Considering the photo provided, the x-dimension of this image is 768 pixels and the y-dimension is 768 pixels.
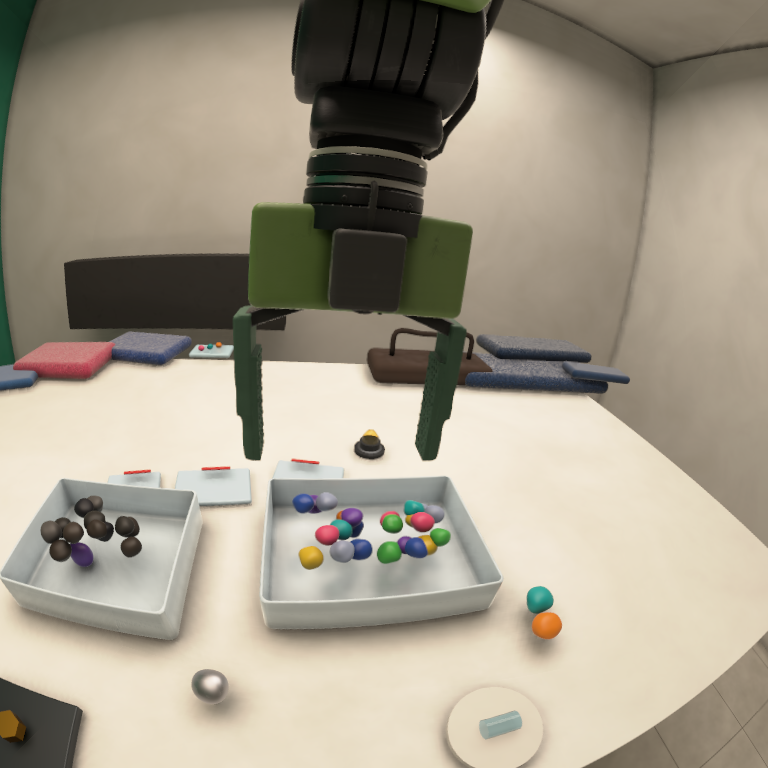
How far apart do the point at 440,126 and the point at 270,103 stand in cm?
155.8

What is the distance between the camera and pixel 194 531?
451 millimetres

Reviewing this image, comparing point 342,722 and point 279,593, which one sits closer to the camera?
point 342,722

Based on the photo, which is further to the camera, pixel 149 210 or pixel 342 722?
pixel 149 210

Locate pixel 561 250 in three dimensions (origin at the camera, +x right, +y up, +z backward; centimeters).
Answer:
(89.0, 67.0, -172.3)

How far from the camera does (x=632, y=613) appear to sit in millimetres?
399

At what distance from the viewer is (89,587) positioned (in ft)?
1.120

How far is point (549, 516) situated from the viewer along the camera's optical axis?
1.972 feet

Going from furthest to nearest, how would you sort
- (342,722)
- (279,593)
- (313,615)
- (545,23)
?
(545,23) > (279,593) > (313,615) > (342,722)

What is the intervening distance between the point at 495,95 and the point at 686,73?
119.7cm

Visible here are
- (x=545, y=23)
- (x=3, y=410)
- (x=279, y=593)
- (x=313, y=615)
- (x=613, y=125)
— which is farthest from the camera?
(x=613, y=125)

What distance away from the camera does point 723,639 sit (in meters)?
0.319

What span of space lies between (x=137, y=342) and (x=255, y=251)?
3.721 feet

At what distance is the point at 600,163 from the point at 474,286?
0.996 metres

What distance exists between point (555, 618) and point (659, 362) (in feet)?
6.128

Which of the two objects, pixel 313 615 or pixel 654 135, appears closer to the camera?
pixel 313 615

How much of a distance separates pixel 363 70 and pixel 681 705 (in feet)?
2.160

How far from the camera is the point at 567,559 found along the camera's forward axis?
506 mm

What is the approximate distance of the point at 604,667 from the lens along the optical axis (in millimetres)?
327

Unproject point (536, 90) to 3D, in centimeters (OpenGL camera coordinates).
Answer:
(72.3, 139.1, -136.3)

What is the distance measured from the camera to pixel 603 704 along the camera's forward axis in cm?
27.9

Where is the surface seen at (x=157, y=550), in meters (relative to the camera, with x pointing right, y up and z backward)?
(-0.309, -0.227, -0.431)

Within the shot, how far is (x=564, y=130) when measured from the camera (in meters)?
1.464
